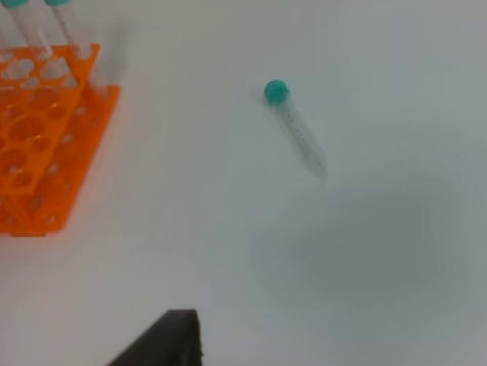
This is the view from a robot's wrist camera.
range to the test tube rack at 53,119 from gripper tips (centimeters): 44.8
